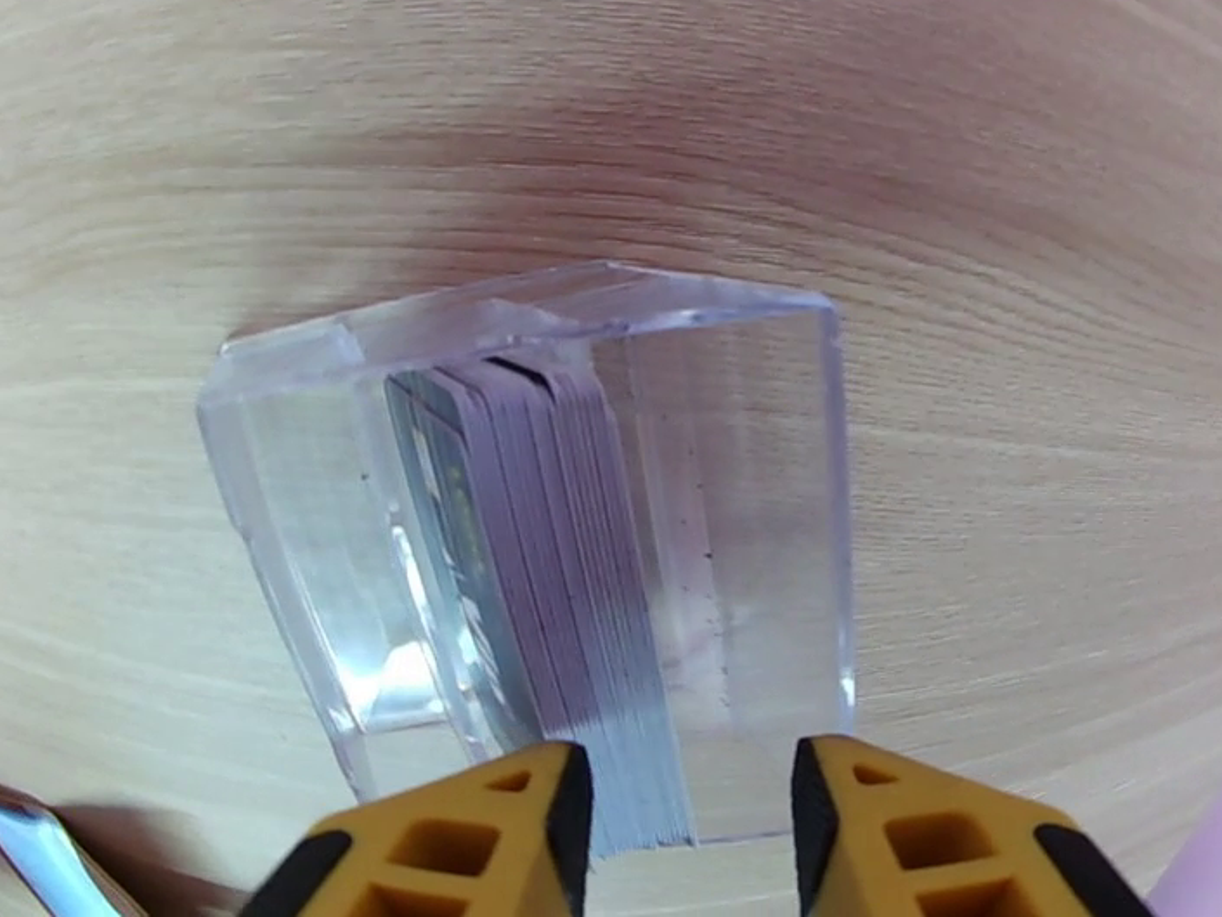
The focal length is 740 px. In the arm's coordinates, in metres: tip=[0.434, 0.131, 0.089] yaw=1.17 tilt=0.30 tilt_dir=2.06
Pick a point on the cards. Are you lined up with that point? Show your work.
Cards: pixel (553, 555)
Where the gripper would land: (684, 717)
Error right in the image: about -0.016 m
Error up in the image: about 0.028 m
Image right, in the arm's axes = (cos(yaw), sin(yaw)) = (cos(1.17), sin(1.17)) = (0.390, 0.921)
Image up, in the arm's axes = (-sin(yaw), cos(yaw)) = (-0.921, 0.390)
Move = error right * image right + error up * image up = -0.016 * (0.390, 0.921) + 0.028 * (-0.921, 0.390) = (-0.032, -0.004) m
New position = tip + move = (0.434, 0.131) + (-0.032, -0.004) = (0.402, 0.127) m
Length of the move = sqrt((-0.032)^2 + (-0.004)^2) = 0.032 m
Lined up (within 0.02 m)? 0.032 >= 0.02, so no
